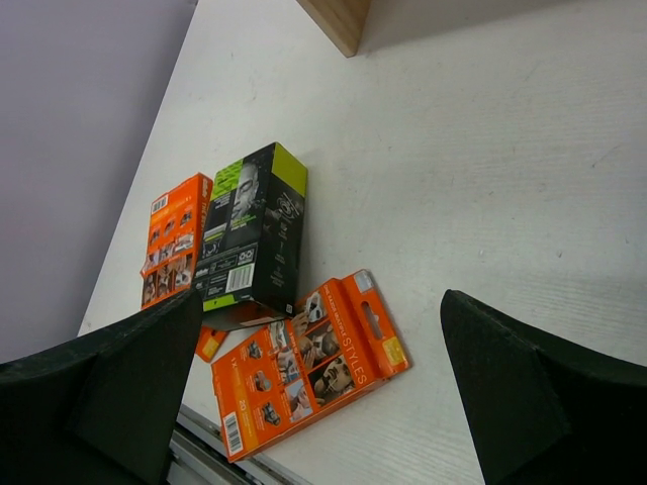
Prompt: From the camera, how far is pixel (159, 292)?
1: 18.5 inches
2: 39.8 inches
Response: 1

Prompt: Tell me the depth offset from pixel (501, 386) to pixel (445, 358).
1: 8.1 inches
2: 24.0 inches
3: 13.9 inches
Response: 1

Prompt: Which is closer to where the photo was taken from, pixel (122, 25) or pixel (605, 185)?
1: pixel (122, 25)
2: pixel (605, 185)
Response: 2

Prompt: Would pixel (243, 393) be more than 30 inches from the camera in this shot?
1: No
2: Yes
Response: 1

